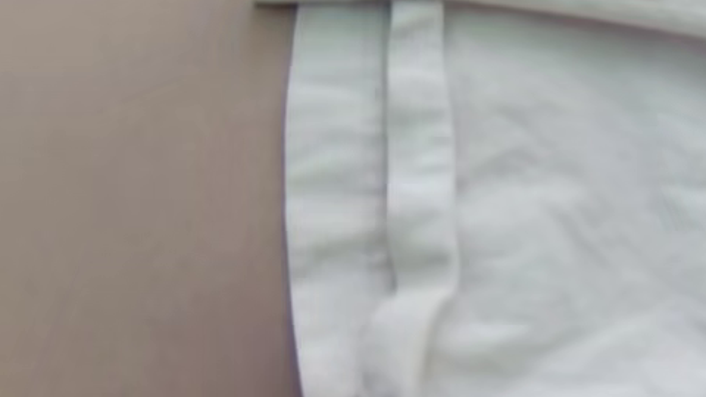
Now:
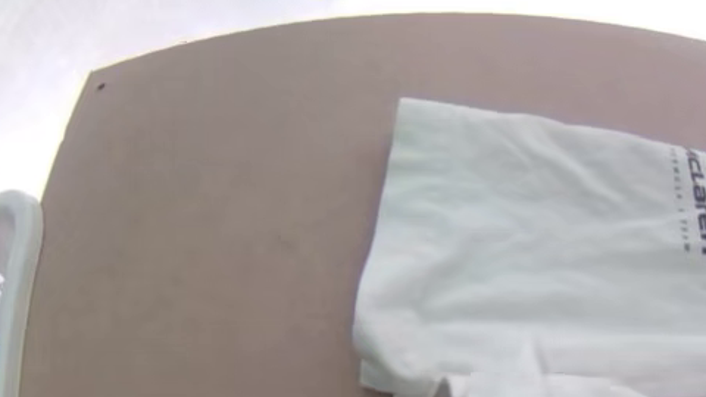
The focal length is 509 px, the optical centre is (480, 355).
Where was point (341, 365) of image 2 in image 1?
out of view
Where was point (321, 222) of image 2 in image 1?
out of view
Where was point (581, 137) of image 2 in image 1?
out of view
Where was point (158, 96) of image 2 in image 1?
out of view
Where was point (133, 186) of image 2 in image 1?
out of view
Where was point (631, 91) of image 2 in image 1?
out of view
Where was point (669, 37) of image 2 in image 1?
out of view
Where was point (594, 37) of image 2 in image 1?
out of view
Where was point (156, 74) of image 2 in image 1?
out of view
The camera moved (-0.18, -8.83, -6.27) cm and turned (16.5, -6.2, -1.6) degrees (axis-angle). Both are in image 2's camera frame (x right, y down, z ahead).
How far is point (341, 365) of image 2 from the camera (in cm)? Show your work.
In image 1: out of view, so can't triangulate
Depth by eye ≈ 22.7 cm
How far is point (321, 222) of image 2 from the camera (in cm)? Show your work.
In image 1: out of view, so can't triangulate
Depth by eye ≈ 24.6 cm
